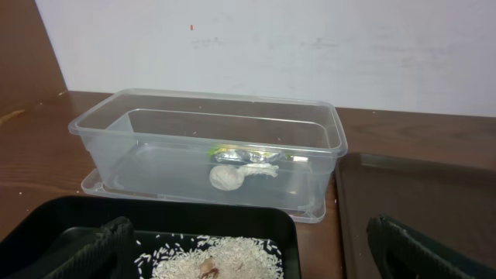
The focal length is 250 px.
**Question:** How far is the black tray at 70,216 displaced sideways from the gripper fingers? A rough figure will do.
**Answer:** I'd say 0.21 m to the left.

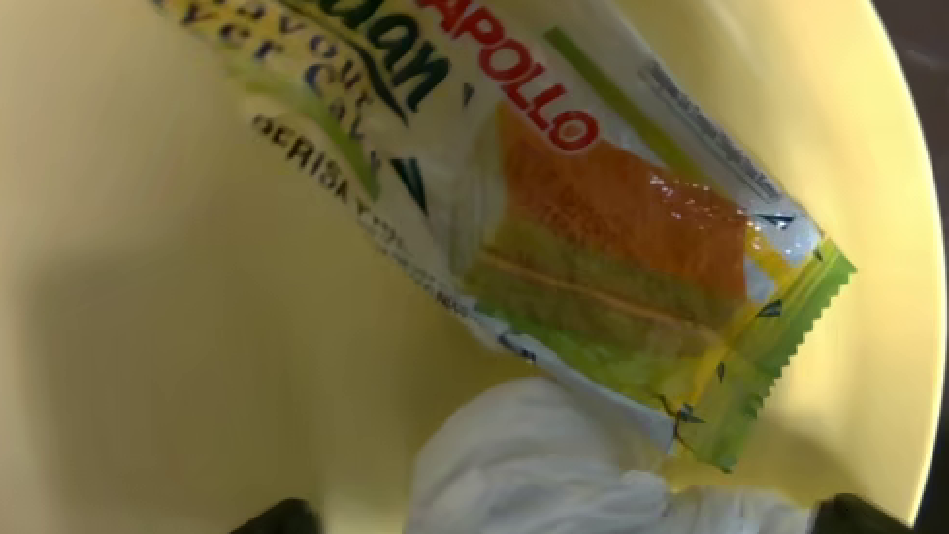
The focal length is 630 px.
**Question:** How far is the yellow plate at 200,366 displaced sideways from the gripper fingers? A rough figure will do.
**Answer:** I'd say 0.05 m to the left.

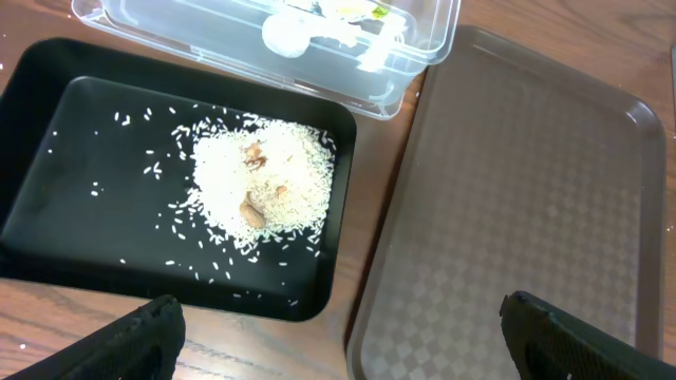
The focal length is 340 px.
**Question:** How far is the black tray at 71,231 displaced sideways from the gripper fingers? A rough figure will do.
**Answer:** I'd say 0.22 m to the left.

